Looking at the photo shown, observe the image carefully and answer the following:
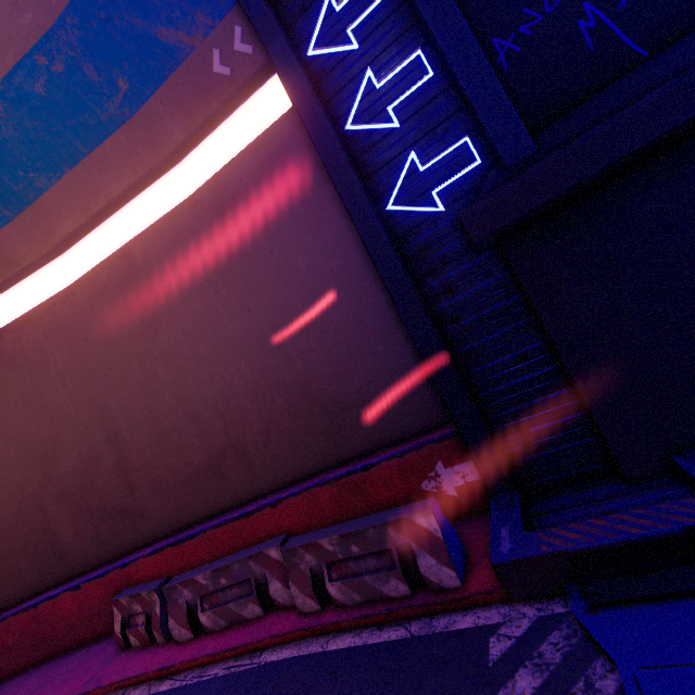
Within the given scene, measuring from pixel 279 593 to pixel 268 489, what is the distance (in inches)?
84.7

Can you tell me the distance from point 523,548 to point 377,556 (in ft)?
5.89

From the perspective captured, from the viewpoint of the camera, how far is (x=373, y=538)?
4.53 metres

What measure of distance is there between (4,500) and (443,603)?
1075cm

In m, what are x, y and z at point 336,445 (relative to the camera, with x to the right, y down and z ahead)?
(-0.22, 1.89, 6.69)

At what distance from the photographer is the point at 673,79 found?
11.5ft

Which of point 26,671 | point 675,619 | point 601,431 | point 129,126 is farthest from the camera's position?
point 26,671

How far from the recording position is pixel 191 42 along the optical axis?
616cm

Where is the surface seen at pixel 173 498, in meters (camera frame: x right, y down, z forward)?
(-3.93, 3.41, 7.83)

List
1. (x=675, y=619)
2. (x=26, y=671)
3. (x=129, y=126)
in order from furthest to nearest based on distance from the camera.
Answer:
(x=26, y=671)
(x=129, y=126)
(x=675, y=619)

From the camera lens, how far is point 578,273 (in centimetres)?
420

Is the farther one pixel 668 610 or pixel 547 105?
pixel 547 105

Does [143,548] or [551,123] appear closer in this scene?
[551,123]

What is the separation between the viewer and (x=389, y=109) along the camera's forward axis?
17.0ft

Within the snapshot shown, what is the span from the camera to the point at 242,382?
23.7 ft

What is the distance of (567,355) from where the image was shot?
171 inches

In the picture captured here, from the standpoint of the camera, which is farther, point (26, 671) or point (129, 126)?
point (26, 671)

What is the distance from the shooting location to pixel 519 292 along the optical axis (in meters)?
4.79

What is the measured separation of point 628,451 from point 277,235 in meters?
6.37

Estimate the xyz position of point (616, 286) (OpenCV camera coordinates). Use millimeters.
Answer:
(3151, -719, 4074)

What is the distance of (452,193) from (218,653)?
24.3 feet

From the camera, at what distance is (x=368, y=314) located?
623 centimetres

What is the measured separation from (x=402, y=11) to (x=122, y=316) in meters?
7.82
